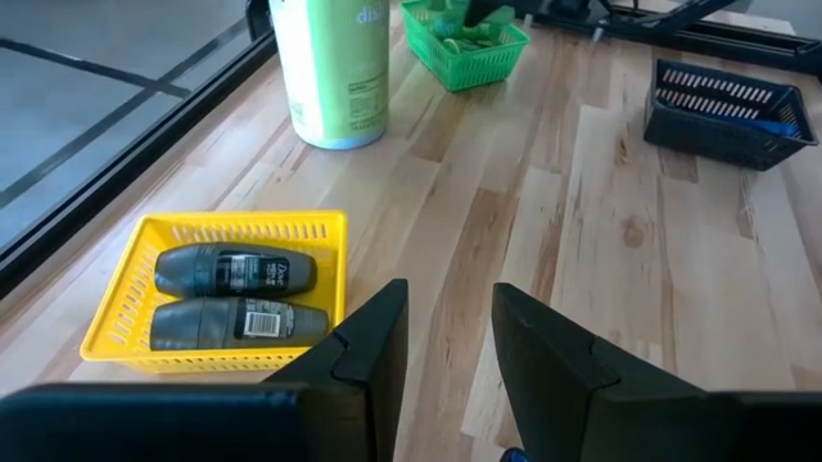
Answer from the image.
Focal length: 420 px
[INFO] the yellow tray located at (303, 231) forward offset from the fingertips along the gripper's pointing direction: 20.8 cm
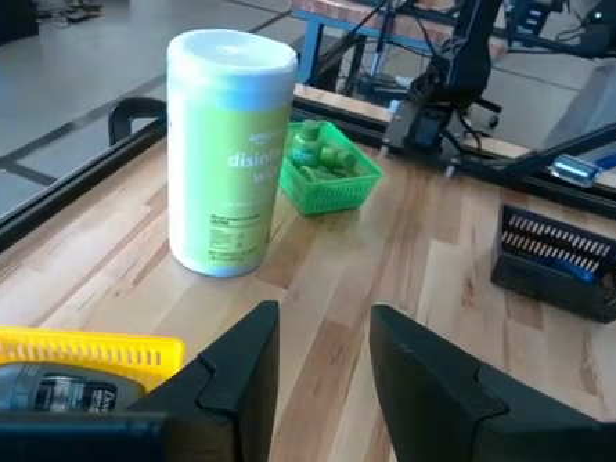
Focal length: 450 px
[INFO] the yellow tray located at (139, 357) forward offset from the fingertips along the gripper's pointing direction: 18.8 cm
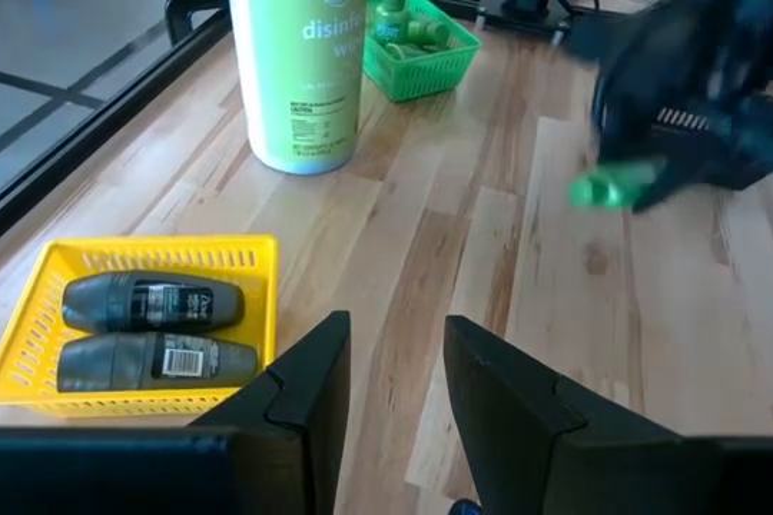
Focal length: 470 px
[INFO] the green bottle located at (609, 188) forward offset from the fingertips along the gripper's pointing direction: 23.4 cm
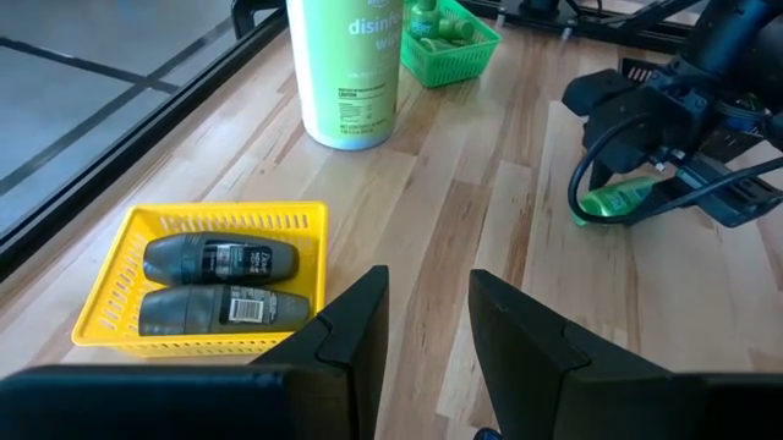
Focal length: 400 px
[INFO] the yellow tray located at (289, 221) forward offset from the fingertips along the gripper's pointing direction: 20.7 cm
